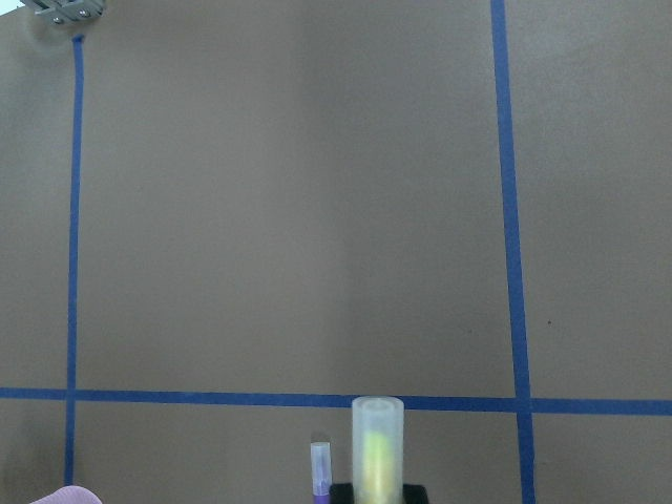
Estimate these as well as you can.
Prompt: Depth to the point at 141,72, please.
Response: Around 465 mm.

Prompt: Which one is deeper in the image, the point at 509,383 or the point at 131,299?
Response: The point at 131,299 sits farther back.

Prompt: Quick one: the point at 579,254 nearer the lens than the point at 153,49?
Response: yes

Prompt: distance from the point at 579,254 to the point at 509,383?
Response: They're about 103 mm apart.

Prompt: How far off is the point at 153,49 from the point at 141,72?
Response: Estimated: 25 mm.

